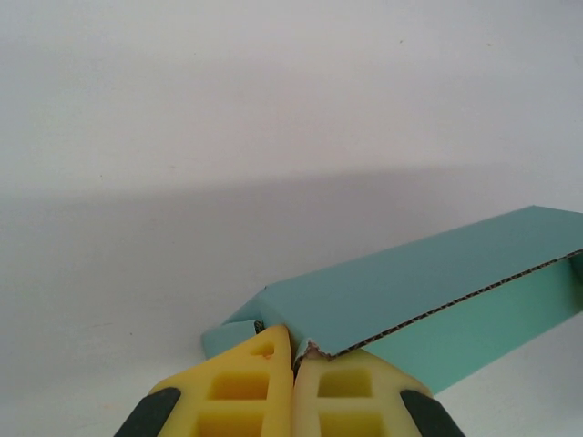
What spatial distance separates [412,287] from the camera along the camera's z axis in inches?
4.21

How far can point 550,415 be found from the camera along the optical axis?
0.798 feet

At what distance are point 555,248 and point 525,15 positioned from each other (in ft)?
1.395

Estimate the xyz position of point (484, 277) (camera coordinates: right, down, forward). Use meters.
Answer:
(0.063, 0.019, 0.113)

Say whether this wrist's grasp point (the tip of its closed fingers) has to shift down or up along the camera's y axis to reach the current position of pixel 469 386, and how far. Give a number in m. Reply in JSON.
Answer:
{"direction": "down", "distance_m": 0.074}

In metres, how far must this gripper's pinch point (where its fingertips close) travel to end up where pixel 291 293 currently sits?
0.017

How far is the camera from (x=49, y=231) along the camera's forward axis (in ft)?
0.580

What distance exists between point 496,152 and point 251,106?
22.6 centimetres

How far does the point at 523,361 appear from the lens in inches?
9.86

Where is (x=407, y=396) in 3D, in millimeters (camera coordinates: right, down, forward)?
(21, 31, 61)

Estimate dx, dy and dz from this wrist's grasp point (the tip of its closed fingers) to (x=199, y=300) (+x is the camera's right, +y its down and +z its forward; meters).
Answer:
(-0.050, 0.009, 0.097)

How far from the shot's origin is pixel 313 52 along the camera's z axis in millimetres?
281

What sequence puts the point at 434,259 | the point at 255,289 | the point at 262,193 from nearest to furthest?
1. the point at 434,259
2. the point at 255,289
3. the point at 262,193

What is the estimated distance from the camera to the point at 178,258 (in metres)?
0.194

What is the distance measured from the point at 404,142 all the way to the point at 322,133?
0.072 metres

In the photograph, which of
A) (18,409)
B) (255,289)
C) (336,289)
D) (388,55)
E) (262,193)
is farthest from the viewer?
(388,55)

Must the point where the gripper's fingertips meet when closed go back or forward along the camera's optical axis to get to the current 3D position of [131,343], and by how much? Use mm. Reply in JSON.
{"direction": "forward", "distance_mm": 80}

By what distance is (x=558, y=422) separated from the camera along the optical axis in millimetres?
244

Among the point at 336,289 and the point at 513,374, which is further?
the point at 513,374

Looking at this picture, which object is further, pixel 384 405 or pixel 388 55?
pixel 388 55

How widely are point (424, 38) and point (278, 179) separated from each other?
226 millimetres

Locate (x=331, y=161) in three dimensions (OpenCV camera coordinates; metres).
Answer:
(0.030, -0.040, 0.251)

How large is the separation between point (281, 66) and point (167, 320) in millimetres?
193

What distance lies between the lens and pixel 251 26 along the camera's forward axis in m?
0.267

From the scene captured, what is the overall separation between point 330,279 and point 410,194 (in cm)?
17.5

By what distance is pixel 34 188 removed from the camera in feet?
0.592
